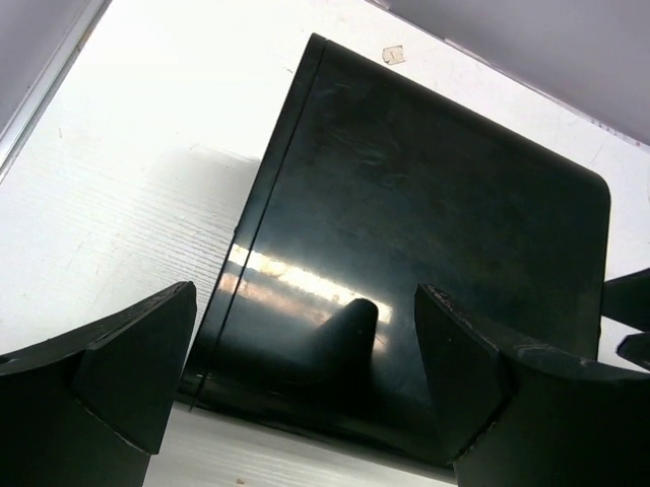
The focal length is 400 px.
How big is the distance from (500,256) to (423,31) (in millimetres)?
369

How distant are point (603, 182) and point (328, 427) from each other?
0.675ft

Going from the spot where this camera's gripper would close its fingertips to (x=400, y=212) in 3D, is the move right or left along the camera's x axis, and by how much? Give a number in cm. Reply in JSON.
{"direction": "right", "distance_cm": 4.3}

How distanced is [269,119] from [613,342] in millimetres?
445

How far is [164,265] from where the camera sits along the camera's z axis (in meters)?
0.32

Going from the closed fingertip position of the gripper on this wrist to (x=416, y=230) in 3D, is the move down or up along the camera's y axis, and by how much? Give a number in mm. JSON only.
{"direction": "up", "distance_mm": 24}

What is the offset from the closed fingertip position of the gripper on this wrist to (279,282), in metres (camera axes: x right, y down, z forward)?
(-0.009, -0.003, 0.008)

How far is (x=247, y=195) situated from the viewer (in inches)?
14.02

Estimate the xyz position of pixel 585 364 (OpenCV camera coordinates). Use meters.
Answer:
(0.051, 0.022, 0.075)

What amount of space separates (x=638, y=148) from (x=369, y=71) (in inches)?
20.44

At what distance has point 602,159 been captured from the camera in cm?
49.7

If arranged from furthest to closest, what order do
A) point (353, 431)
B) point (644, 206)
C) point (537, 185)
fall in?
point (644, 206), point (537, 185), point (353, 431)

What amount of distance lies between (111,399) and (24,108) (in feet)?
1.10

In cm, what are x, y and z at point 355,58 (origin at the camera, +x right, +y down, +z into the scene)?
(1.9, -9.2, 19.3)

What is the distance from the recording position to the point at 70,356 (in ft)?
0.26

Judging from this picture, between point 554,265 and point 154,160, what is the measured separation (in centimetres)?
30.5

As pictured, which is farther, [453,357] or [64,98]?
[64,98]

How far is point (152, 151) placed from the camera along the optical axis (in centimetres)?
34.1

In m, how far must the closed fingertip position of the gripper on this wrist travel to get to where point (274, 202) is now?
0.04

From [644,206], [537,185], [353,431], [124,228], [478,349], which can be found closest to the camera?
[478,349]

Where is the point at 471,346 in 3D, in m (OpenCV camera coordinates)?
(0.036, 0.023, 0.092)

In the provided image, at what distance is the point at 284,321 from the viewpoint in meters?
0.16

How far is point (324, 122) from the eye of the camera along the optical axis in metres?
0.18

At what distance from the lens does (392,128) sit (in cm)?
18.8

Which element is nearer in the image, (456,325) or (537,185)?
(456,325)

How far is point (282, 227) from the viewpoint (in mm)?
163
